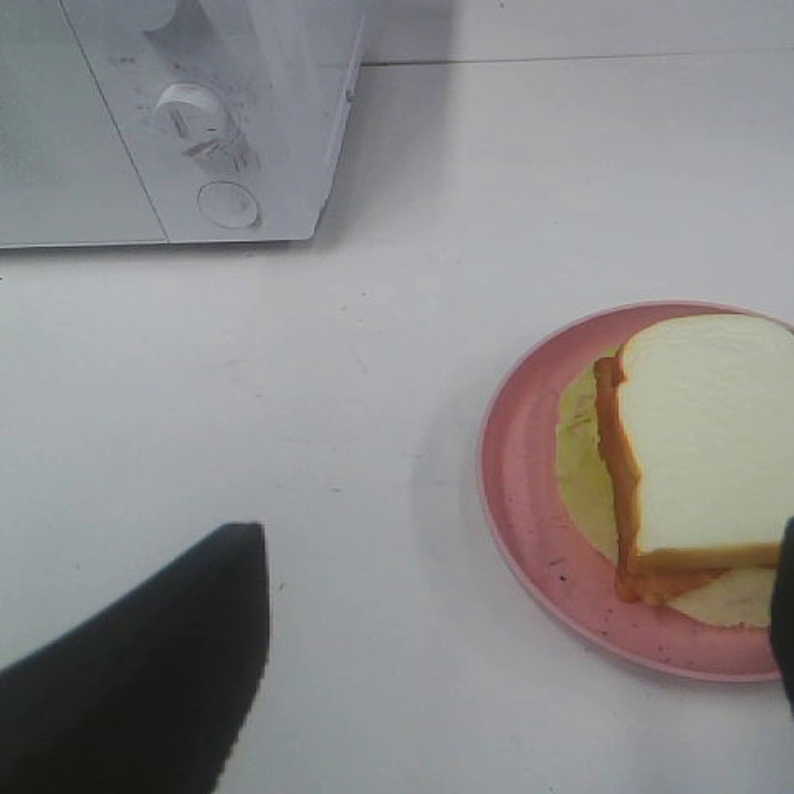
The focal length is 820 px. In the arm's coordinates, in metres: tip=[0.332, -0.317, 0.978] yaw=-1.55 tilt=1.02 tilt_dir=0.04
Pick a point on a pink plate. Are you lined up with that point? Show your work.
Pink plate: pixel (528, 497)
Going straight down, the gripper lands: below the image
Gap right in the image ≈ 0.002 m
Gap up in the image ≈ 0.147 m
Image right, in the arm's axes = (cos(yaw), sin(yaw)) = (cos(-1.55), sin(-1.55)) = (0.021, -1.000)
Image up, in the arm's axes = (-sin(yaw), cos(yaw)) = (1.000, 0.021)
Move = gap right × image right + gap up × image up = 0.002 × (0.021, -1.000) + 0.147 × (1.000, 0.021) = (0.147, 0.001) m
Target = tip + move = (0.332, -0.317) + (0.147, 0.001) = (0.479, -0.316) m
Distance to move = √(0.147² + 0.001²) = 0.147 m
Lined up (within 0.02 m)? 0.147 ≥ 0.02, so no
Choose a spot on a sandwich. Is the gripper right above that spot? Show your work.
Sandwich: pixel (738, 455)
Going straight down, the gripper lands: below the image
Gap right in the image ≈ 0.095 m
Gap up in the image ≈ 0.141 m
Image right, in the arm's axes = (cos(yaw), sin(yaw)) = (cos(-1.55), sin(-1.55)) = (0.021, -1.000)
Image up, in the arm's axes = (-sin(yaw), cos(yaw)) = (1.000, 0.021)
Move = gap right × image right + gap up × image up = 0.095 × (0.021, -1.000) + 0.141 × (1.000, 0.021) = (0.143, -0.092) m
Target = tip + move = (0.332, -0.317) + (0.143, -0.092) = (0.475, -0.409) m
Distance to move = √(0.143² + (-0.092)²) = 0.170 m
Lined up (within 0.02 m)? 0.170 ≥ 0.02, so no
